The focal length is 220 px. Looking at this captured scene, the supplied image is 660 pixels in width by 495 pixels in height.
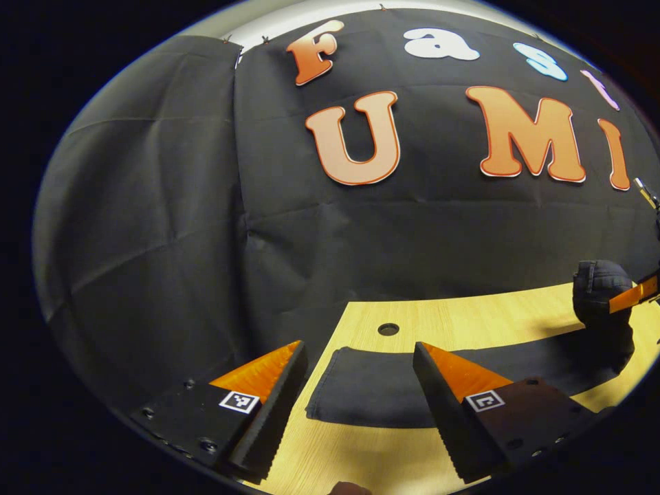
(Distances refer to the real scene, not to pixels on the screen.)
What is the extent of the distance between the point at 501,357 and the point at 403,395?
22.9cm

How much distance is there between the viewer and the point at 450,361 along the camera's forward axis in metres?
0.10

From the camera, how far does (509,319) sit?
0.40 metres

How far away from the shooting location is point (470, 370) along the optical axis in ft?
0.28

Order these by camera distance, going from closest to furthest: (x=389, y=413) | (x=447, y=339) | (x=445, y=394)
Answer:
(x=445, y=394), (x=389, y=413), (x=447, y=339)

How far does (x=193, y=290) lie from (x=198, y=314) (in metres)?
0.09

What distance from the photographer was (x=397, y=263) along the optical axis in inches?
26.13

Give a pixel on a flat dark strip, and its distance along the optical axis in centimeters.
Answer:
[373, 388], 33.9 centimeters

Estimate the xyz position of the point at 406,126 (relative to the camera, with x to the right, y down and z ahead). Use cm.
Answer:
(20.6, -39.8, 51.2)

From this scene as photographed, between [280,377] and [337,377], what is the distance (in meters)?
0.38

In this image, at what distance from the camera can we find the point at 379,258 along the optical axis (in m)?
0.69

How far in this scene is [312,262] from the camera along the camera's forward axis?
2.561 ft

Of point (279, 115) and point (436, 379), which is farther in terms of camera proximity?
point (279, 115)

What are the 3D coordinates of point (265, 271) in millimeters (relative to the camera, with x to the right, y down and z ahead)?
(-243, 100, 798)

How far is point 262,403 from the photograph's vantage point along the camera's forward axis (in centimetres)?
7.3

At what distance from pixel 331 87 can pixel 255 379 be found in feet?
2.77

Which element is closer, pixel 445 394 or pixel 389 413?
pixel 445 394

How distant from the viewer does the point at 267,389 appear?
86 millimetres
